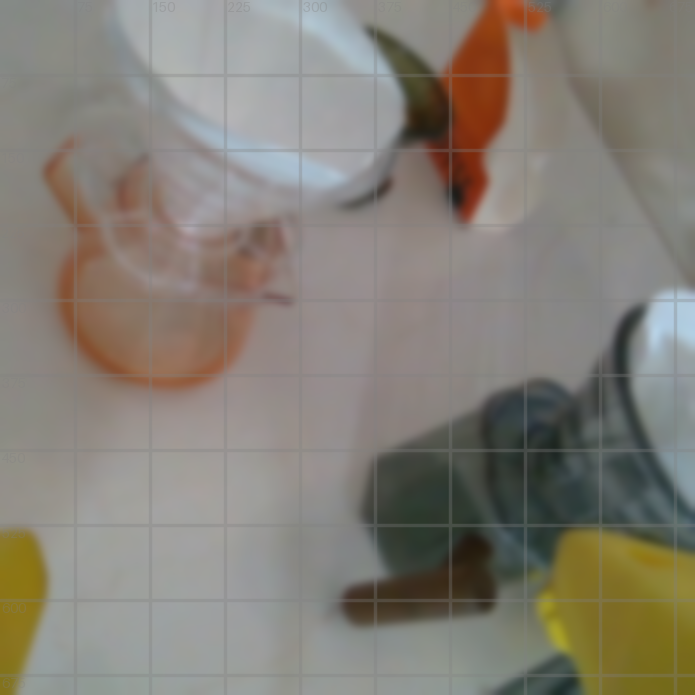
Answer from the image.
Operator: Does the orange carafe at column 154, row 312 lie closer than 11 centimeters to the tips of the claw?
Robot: no
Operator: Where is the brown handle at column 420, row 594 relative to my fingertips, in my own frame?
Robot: right by 5.3 centimeters; down by 12.6 centimeters; forward by 10.2 centimeters
